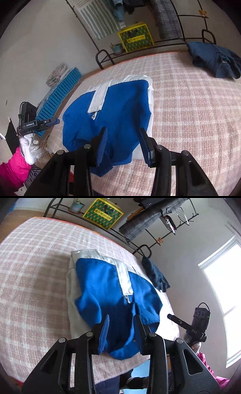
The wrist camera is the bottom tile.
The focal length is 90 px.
[INFO] the surface at (x=155, y=275) range from camera: 63.0 cm
[INFO] the surface at (x=114, y=330) depth from viewpoint: 19.5 cm
[INFO] distance from the surface at (x=69, y=238) to the surface at (x=114, y=330): 37.6 cm
